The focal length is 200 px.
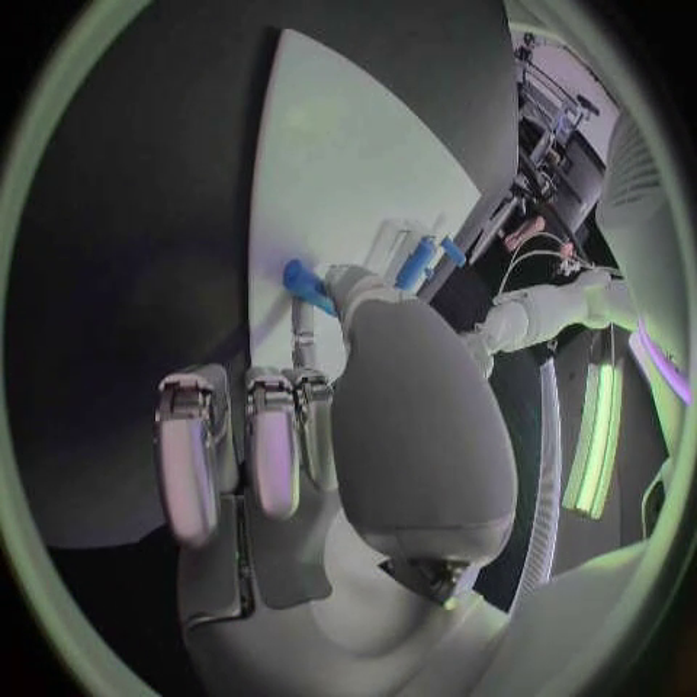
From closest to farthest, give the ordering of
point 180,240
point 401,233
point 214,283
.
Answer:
point 180,240, point 214,283, point 401,233

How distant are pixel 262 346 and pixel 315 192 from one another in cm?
10.3

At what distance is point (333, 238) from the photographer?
0.124m

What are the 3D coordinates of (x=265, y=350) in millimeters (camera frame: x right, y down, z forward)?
(-68, 3, 158)

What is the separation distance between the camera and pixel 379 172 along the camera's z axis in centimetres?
10.5

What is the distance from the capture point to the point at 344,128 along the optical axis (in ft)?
0.233

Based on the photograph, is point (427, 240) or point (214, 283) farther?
point (427, 240)

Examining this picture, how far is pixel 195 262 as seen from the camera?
0.240ft

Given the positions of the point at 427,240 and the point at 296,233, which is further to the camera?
the point at 427,240

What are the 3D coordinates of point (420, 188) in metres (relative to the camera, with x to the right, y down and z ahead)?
(0.067, -0.112, 0.142)

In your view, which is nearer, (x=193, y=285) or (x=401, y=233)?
(x=193, y=285)

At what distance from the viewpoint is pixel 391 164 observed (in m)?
0.105

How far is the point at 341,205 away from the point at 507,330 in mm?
473

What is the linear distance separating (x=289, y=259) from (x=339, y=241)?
0.039m

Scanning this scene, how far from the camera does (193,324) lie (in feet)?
0.309

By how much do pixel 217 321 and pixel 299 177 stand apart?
0.274ft

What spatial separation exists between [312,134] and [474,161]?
9.16 inches

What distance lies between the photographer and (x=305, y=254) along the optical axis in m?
0.118

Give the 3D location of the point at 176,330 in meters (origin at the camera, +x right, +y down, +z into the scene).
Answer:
(-0.096, -0.007, 0.086)

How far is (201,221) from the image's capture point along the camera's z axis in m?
0.064

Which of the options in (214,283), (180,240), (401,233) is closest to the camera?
(180,240)

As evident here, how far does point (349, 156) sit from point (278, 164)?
40 mm

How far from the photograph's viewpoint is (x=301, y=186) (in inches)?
3.22
